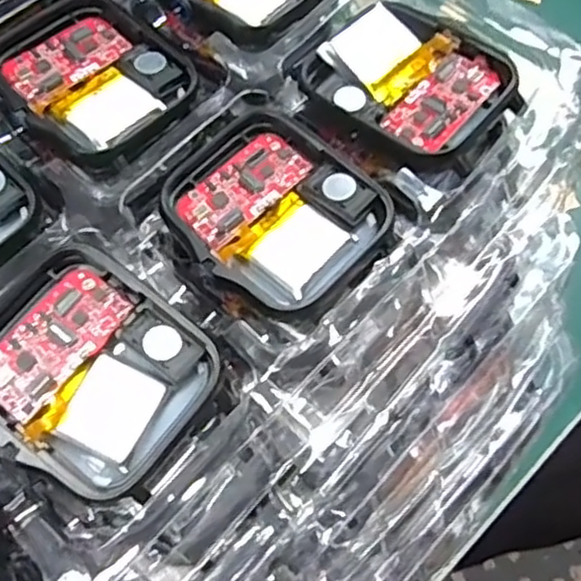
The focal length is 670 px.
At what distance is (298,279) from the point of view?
0.458 feet

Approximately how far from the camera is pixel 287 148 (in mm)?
151

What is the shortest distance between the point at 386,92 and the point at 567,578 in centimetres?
96.0

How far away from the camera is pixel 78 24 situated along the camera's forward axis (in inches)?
6.47

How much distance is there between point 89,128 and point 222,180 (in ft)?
0.113

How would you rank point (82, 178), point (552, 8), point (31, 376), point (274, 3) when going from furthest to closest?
point (552, 8) → point (274, 3) → point (82, 178) → point (31, 376)

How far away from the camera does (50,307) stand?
12.9 cm

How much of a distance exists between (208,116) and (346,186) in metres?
0.037

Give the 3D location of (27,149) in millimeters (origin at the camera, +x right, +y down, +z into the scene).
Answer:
(-58, -31, 146)

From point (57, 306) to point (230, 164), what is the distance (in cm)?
4.9

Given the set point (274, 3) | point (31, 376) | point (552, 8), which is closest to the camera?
point (31, 376)

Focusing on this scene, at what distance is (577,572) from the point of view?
94.1 centimetres

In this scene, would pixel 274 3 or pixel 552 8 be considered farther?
pixel 552 8

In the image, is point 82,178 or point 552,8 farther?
point 552,8

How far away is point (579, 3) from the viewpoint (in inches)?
13.95

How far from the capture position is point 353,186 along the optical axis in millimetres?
145

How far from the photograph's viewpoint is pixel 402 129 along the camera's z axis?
0.153 meters

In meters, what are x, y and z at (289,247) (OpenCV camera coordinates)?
(0.000, -0.009, 0.143)

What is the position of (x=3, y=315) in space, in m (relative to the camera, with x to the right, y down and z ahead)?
(-0.056, 0.005, 0.129)

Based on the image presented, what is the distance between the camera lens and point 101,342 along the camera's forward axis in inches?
5.09

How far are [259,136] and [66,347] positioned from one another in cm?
6.3
